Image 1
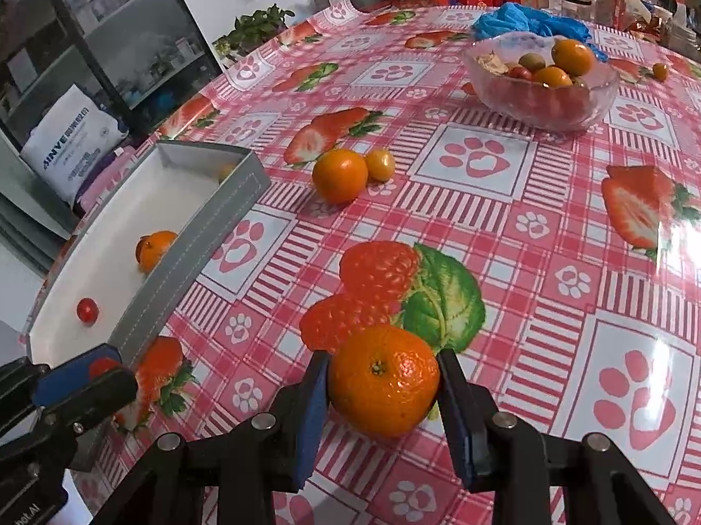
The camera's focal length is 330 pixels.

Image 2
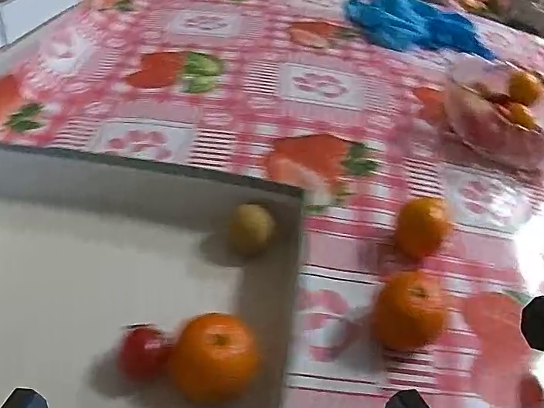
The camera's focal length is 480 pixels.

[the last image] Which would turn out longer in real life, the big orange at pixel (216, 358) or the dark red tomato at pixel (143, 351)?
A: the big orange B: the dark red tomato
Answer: A
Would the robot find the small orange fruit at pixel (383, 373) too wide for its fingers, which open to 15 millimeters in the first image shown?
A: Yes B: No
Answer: A
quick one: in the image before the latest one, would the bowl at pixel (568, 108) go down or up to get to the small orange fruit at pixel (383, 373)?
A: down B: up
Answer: A
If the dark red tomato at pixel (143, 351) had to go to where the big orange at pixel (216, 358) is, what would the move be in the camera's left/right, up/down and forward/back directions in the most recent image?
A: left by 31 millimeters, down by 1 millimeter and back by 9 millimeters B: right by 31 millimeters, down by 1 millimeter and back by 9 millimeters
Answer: B
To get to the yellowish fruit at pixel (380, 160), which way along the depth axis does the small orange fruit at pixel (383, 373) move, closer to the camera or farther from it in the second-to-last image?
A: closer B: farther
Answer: B
